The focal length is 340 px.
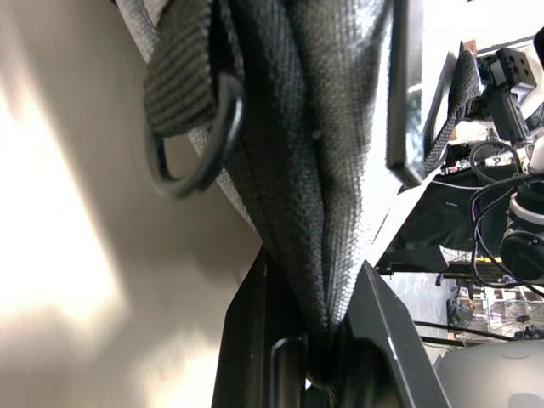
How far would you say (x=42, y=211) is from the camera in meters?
0.07

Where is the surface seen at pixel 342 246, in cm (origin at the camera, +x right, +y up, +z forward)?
(1.2, -0.8, 5.9)

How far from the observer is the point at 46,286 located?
66 mm

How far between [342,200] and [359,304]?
2.1 cm

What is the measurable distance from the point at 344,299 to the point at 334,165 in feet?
0.08

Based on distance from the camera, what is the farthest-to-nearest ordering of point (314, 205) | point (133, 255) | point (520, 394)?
point (520, 394), point (133, 255), point (314, 205)

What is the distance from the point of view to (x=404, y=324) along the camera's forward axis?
0.202 feet

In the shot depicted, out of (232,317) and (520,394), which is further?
(520,394)

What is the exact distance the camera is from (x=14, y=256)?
0.204 ft

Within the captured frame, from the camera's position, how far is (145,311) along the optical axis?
0.267 feet

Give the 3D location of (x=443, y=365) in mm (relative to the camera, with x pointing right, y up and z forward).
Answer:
(152, -146, 296)

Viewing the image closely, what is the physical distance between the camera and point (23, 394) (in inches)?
2.38

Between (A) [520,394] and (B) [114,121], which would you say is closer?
(B) [114,121]

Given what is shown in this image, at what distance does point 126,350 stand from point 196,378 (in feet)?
0.08

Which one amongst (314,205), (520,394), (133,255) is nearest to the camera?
(314,205)

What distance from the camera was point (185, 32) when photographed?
2.22 inches

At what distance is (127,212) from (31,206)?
2.0 centimetres

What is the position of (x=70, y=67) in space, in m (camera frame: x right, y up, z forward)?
(-0.046, 0.031, 0.076)

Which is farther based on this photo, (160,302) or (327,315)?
(160,302)

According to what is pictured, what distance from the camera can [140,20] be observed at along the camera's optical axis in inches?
2.86

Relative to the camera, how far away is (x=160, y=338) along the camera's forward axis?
83 mm

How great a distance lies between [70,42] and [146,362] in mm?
77
